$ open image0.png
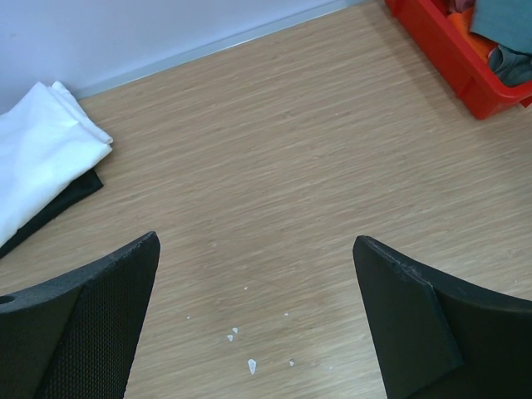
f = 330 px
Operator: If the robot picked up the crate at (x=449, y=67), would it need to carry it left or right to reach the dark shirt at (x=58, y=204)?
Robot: left
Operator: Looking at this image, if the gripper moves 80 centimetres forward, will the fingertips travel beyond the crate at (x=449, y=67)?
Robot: Yes
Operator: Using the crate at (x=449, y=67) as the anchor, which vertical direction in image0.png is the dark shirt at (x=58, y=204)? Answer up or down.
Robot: down
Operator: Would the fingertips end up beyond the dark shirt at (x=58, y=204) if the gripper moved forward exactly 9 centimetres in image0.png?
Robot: No
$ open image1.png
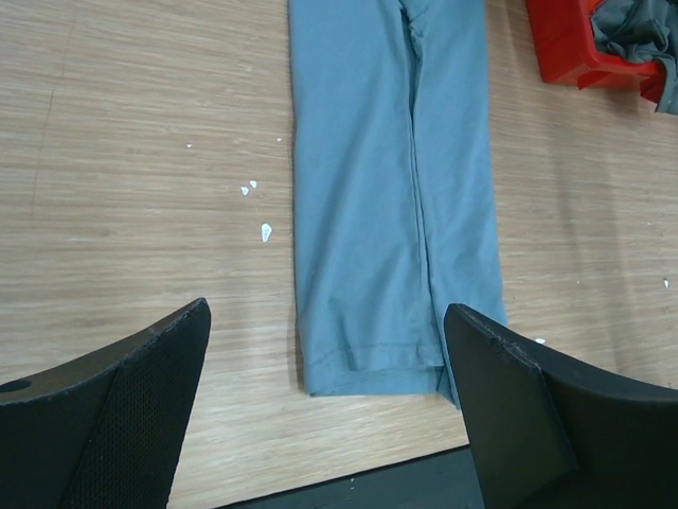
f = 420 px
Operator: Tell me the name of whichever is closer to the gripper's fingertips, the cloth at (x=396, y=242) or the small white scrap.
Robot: small white scrap
